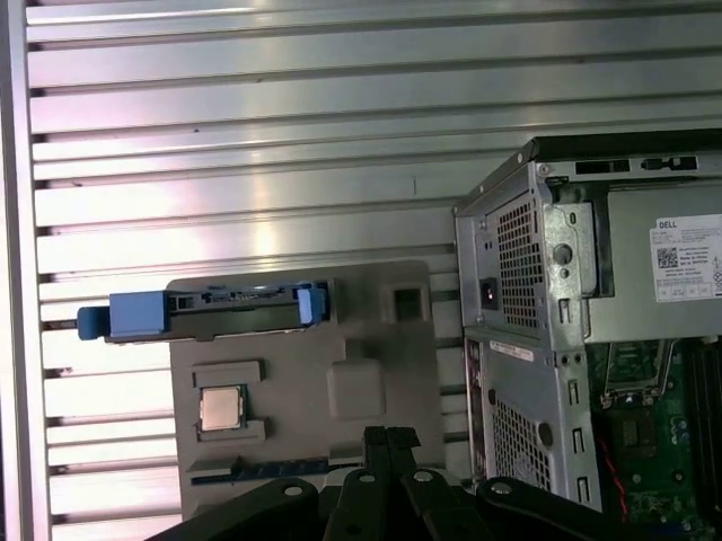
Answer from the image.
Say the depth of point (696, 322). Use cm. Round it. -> 22
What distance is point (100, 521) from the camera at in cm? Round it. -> 37
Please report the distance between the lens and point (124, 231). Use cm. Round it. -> 38
